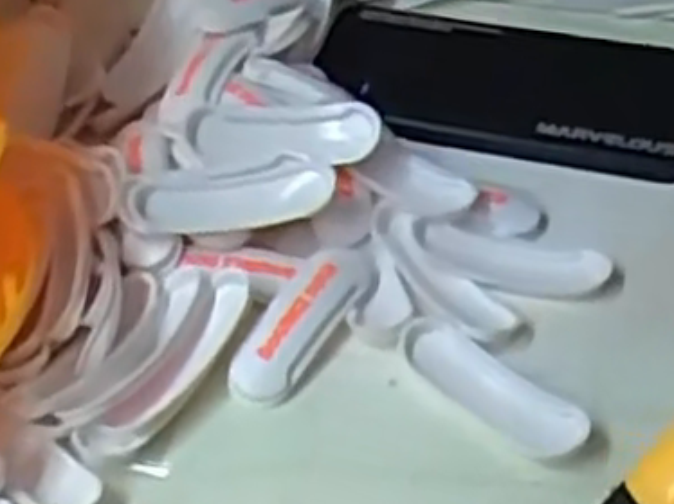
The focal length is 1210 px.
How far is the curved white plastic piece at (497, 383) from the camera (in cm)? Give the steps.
Endpoints: (404, 335), (581, 449)
True size ~ 6.9 cm
Size in the image = sqrt((581 - 404)**2 + (449 - 335)**2) = 211 px
Distance from the camera = focal length * true size / size in the image = 1210 * 6.9 / 211 = 39.6 cm
